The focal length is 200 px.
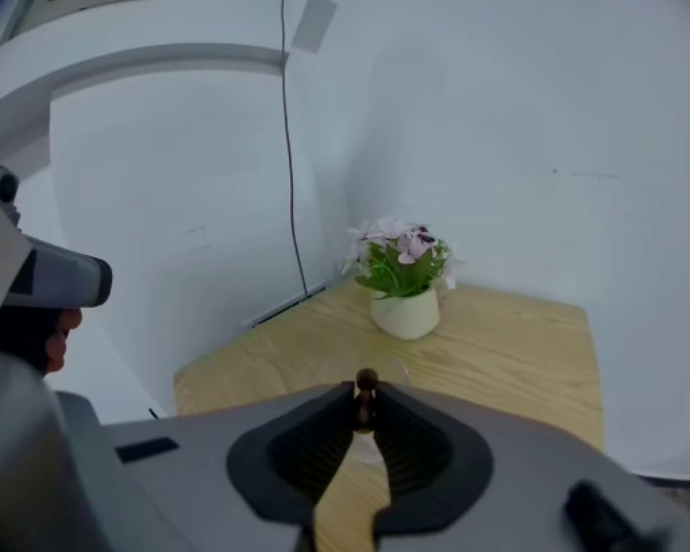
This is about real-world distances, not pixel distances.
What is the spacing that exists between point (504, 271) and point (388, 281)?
297 mm

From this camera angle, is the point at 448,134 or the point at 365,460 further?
the point at 448,134

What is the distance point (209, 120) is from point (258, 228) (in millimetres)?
339

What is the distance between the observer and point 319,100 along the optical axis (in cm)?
58.4

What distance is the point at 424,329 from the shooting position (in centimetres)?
31.6

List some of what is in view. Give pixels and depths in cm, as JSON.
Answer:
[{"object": "dark brown knob", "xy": [367, 388], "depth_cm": 10.1}]

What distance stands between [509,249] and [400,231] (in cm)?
27.6

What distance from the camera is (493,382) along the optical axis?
0.682 ft

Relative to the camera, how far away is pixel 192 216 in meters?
0.456

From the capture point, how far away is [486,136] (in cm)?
31.7

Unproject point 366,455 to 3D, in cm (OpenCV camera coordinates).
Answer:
(2.0, 19.0, 17.2)

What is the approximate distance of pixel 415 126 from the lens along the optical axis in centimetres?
41.8

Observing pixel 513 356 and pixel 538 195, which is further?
pixel 538 195

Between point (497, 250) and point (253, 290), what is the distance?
65.8cm

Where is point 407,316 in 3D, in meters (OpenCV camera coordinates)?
(0.098, 0.064, 0.309)

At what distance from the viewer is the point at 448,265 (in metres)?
0.278

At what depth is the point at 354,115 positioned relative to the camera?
528mm
